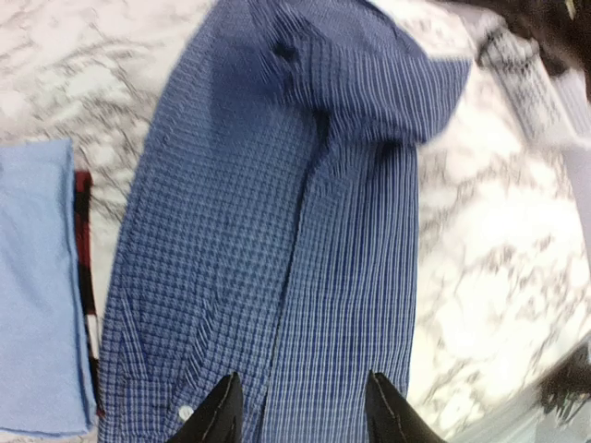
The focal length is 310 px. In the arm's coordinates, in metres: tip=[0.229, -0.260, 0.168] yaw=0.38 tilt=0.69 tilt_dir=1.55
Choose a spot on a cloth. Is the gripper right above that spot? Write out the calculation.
Cloth: at (265, 267)
Going straight down, the gripper lands at: (244, 330)
Error right in the picture: about 0.018 m
Error up in the picture: about 0.052 m
Picture right, in the arm's axes = (cos(yaw), sin(yaw)) = (cos(0.38), sin(0.38)) = (0.929, 0.371)
Picture up, in the arm's axes = (-sin(yaw), cos(yaw)) = (-0.371, 0.929)
Move = error right * picture right + error up * picture up = 0.018 * (0.929, 0.371) + 0.052 * (-0.371, 0.929) = (-0.003, 0.055) m
Target = tip + move = (0.229, -0.260) + (-0.003, 0.055) = (0.226, -0.205) m
Length of the move = sqrt((-0.003)^2 + 0.055^2) = 0.055 m
Lined up (within 0.02 m)? 0.055 >= 0.02, so no
